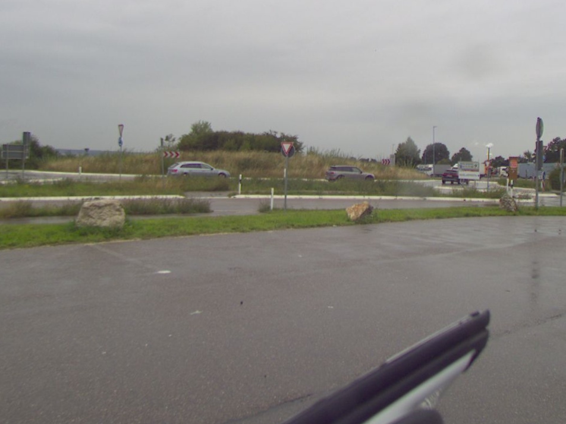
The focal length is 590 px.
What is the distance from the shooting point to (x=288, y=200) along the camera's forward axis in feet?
106

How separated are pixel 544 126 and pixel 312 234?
1063 cm

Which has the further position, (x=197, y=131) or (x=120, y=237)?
(x=197, y=131)

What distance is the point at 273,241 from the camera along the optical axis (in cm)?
1011

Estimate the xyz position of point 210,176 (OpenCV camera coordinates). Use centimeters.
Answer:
(-496, -233, 4011)

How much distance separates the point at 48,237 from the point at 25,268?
91.6 inches

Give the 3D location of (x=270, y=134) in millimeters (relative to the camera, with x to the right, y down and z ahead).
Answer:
(-1503, -9024, 70846)

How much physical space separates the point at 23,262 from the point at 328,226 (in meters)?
6.38

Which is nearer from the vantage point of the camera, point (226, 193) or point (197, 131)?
point (226, 193)

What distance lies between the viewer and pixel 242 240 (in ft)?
33.2

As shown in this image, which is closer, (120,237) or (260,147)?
(120,237)

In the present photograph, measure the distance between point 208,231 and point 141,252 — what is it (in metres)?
2.44

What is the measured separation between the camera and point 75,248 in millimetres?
8995

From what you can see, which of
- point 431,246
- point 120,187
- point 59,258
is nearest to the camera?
point 59,258

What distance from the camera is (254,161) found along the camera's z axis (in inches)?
2111

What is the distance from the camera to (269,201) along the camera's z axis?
91.3ft

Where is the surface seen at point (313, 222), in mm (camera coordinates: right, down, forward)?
(664, 221, 12834)

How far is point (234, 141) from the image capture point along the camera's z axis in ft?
219

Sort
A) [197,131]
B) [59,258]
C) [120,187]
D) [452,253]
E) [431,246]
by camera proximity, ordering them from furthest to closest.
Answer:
[197,131] > [120,187] > [431,246] > [452,253] > [59,258]

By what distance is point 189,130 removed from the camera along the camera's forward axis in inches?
2852

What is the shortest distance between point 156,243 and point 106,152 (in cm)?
5372

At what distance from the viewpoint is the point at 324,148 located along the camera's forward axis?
72.7 meters

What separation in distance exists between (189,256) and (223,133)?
5975 centimetres
